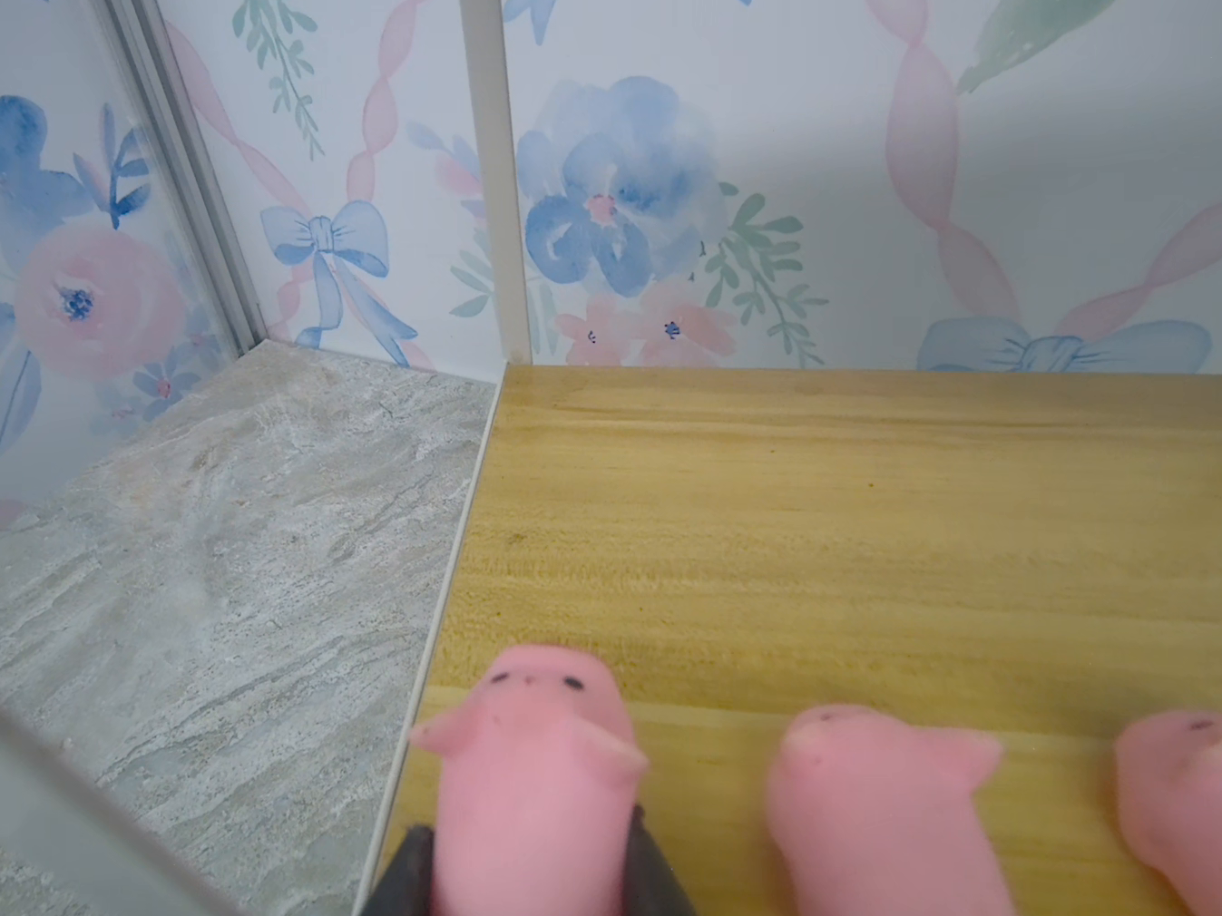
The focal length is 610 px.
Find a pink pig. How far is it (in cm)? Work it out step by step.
Position in the image: (546, 764)
Opposite edges: (433, 861), (626, 838)
Span in pixels = sqrt((626 - 433)^2 + (861 - 838)^2) = 194 px
Physical span ≈ 2.6 cm
Depth = focal length * physical span / span in pixels = 610 * 2.6 / 194 = 8.2 cm
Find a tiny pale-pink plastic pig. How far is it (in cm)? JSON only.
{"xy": [896, 877], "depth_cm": 8.7}
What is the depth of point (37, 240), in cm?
48.0
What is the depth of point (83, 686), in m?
0.344
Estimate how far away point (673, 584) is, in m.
0.159
